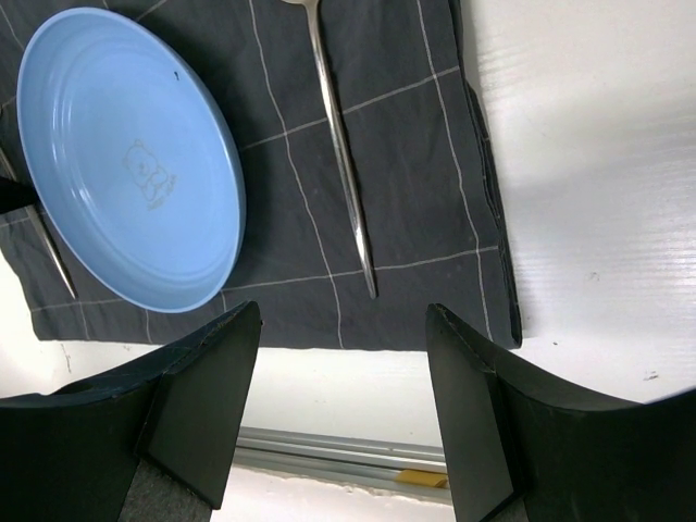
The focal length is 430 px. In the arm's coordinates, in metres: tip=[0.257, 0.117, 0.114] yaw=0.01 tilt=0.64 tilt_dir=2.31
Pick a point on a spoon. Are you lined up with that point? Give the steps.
Spoon: pixel (356, 214)
Where the gripper would land if lowered straight down: (428, 229)
Gap right in the picture ≈ -0.042 m
Gap up in the picture ≈ 0.002 m
Picture right, in the arm's axes = (cos(yaw), sin(yaw)) = (cos(0.01), sin(0.01)) = (1.000, 0.010)
Picture up, in the arm's axes = (-sin(yaw), cos(yaw)) = (-0.010, 1.000)
Move = gap right * picture right + gap up * picture up = -0.042 * (1.000, 0.010) + 0.002 * (-0.010, 1.000) = (-0.042, 0.002) m
New position = tip + move = (0.257, 0.117) + (-0.042, 0.002) = (0.215, 0.119) m
Length of the move = sqrt((-0.042)^2 + 0.002^2) = 0.042 m
Lined up (within 0.02 m)? 0.042 >= 0.02, so no
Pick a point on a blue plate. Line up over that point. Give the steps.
Blue plate: pixel (128, 144)
Where the gripper would land if lowered straight down: (428, 229)
Gap right in the picture ≈ -0.219 m
Gap up in the picture ≈ 0.032 m
Picture right, in the arm's axes = (cos(yaw), sin(yaw)) = (cos(0.01), sin(0.01)) = (1.000, 0.010)
Picture up, in the arm's axes = (-sin(yaw), cos(yaw)) = (-0.010, 1.000)
Move = gap right * picture right + gap up * picture up = -0.219 * (1.000, 0.010) + 0.032 * (-0.010, 1.000) = (-0.219, 0.030) m
New position = tip + move = (0.257, 0.117) + (-0.219, 0.030) = (0.038, 0.147) m
Length of the move = sqrt((-0.219)^2 + 0.030^2) = 0.221 m
Lined up already (within 0.02 m)? 0.221 >= 0.02, so no
